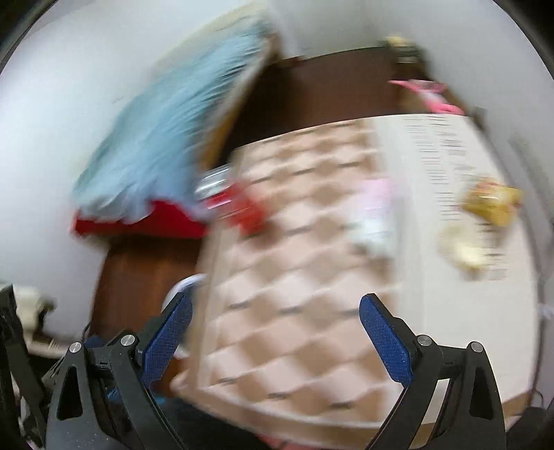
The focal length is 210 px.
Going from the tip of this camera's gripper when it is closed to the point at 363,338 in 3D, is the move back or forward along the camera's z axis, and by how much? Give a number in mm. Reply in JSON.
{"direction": "forward", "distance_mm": 94}

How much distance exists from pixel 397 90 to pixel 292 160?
4.228 ft

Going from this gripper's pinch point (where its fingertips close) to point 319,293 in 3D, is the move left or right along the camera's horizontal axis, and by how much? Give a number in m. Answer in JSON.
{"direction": "right", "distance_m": 0.056}

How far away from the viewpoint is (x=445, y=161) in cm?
26.7

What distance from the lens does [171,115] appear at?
635 mm

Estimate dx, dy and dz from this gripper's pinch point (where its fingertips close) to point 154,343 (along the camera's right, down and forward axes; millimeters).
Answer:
(-49, 6, -62)

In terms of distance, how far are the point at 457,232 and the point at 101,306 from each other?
6.994ft

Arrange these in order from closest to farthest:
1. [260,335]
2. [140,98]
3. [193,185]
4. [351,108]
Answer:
[260,335] < [193,185] < [351,108] < [140,98]

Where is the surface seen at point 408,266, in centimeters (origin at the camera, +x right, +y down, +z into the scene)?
(17.2, 4.0, 23.7)

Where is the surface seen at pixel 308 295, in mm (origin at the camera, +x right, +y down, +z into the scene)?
(44, 80, 279)

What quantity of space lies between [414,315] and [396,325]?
0.18m

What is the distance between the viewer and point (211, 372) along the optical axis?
276 mm

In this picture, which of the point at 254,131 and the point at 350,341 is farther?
the point at 254,131

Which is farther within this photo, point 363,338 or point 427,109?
point 427,109

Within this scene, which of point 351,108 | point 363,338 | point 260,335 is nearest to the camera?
point 363,338

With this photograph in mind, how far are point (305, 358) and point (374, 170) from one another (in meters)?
0.31

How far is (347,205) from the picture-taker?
31.4 centimetres

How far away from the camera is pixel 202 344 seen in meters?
0.31

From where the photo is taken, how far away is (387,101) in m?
1.00

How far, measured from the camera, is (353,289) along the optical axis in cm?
25.6

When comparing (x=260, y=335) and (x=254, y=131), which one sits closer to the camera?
(x=260, y=335)

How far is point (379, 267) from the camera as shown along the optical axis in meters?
0.25

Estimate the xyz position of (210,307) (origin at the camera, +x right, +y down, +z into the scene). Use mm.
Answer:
(-108, 120, 333)

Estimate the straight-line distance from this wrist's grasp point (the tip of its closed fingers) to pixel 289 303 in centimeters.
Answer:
16.6

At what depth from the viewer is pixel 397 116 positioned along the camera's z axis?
0.35 meters

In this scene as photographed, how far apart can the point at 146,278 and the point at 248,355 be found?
1178 mm

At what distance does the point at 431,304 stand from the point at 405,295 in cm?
3.9
